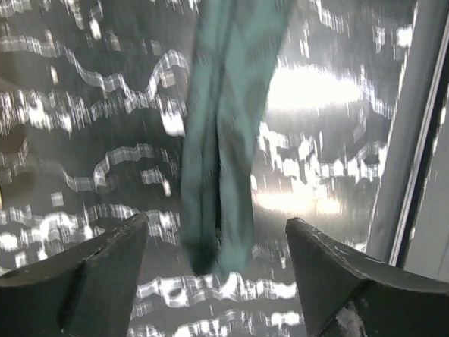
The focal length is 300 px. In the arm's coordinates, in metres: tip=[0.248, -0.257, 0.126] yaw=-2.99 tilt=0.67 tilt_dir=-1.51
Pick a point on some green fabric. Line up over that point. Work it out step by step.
Green fabric: at (240, 32)
Going straight down, the gripper lands at: (209, 181)
Gap right in the image ≈ 0.024 m
Gap up in the image ≈ 0.122 m
Image right, in the arm's axes = (cos(yaw), sin(yaw)) = (cos(-2.99), sin(-2.99)) = (-0.989, -0.151)
Image up, in the arm's axes = (-sin(yaw), cos(yaw)) = (0.151, -0.989)
Move = gap right × image right + gap up × image up = 0.024 × (-0.989, -0.151) + 0.122 × (0.151, -0.989) = (-0.005, -0.124) m
Target = tip + move = (0.248, -0.257) + (-0.005, -0.124) = (0.243, -0.381) m
Length of the move = √((-0.005)² + (-0.124)²) = 0.124 m
Lined up before the move (within 0.02 m)? 0.124 ≥ 0.02, so no
